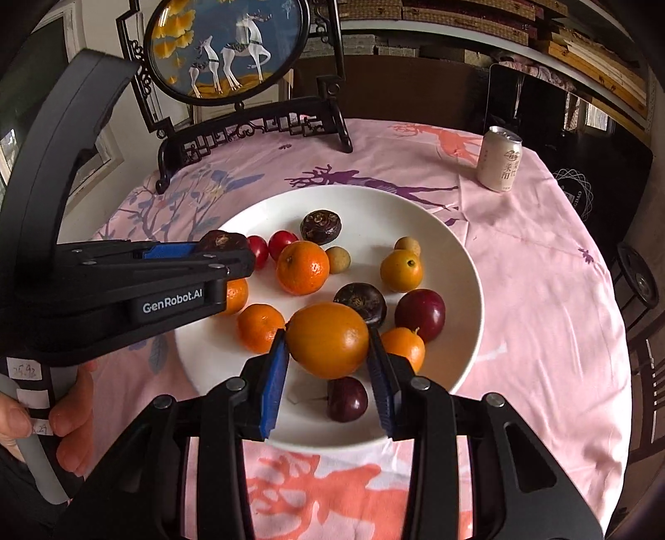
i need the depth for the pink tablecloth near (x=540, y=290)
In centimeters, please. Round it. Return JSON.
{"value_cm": 20}
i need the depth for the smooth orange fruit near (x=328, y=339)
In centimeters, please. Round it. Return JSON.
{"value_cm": 10}
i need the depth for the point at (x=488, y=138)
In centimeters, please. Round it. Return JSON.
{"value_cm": 28}
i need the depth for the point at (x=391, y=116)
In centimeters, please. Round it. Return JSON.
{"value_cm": 91}
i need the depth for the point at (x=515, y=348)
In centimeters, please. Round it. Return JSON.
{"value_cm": 17}
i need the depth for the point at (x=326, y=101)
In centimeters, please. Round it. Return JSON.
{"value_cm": 40}
